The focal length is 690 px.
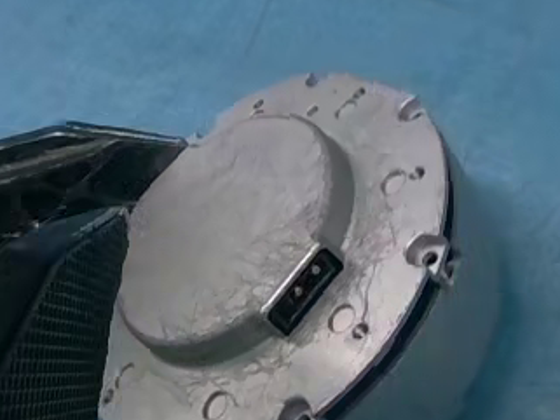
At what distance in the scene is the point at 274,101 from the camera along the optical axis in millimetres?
155

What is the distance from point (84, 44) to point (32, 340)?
0.836 ft

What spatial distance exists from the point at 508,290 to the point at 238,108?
75 millimetres

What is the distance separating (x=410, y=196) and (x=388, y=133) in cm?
1.7

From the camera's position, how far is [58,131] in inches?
6.01

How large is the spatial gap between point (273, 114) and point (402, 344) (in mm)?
60

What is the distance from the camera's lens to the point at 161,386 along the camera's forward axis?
0.451ft

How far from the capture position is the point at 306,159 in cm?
13.3

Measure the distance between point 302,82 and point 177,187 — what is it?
0.120ft

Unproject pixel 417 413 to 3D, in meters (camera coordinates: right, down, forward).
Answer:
(0.025, 0.038, 0.130)

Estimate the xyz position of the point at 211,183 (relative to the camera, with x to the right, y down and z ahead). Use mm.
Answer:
(-13, -5, 138)

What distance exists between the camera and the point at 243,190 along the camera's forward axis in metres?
0.131

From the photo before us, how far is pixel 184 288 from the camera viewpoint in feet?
0.448

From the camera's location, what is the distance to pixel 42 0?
347mm

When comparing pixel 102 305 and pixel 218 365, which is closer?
pixel 102 305

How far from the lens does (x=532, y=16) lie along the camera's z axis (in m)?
0.187

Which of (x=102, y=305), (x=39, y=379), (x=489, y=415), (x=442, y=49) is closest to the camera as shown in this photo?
(x=39, y=379)

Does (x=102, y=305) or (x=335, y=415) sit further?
(x=335, y=415)

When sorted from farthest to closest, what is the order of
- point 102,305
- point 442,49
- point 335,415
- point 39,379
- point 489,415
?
point 442,49, point 489,415, point 335,415, point 102,305, point 39,379

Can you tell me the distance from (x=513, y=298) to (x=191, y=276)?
0.233 feet

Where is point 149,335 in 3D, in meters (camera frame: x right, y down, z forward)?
(-0.025, 0.024, 0.136)

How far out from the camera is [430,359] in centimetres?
12.4

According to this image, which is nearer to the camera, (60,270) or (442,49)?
(60,270)
